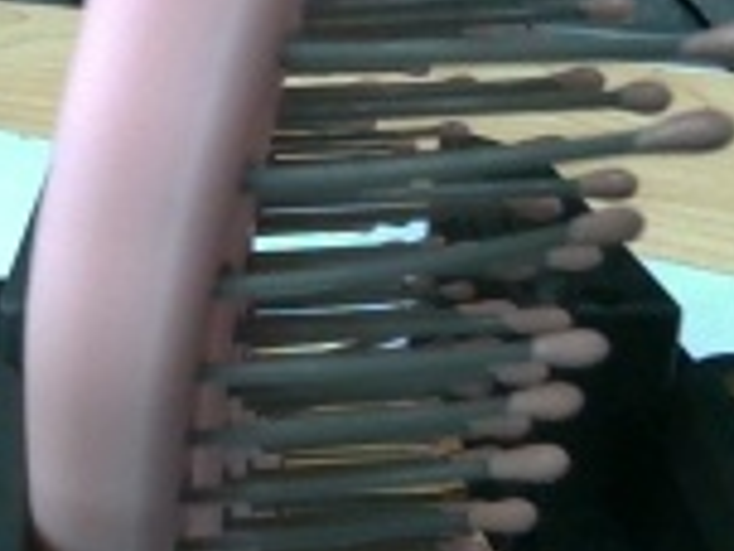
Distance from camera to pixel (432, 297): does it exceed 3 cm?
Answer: yes
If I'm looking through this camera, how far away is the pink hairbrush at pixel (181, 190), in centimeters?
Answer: 5.5
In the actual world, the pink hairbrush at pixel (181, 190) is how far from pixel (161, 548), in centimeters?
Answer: 2.3
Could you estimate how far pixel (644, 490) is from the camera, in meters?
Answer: 0.083
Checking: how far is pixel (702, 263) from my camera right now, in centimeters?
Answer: 31.0
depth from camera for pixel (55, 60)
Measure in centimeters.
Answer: 45.4
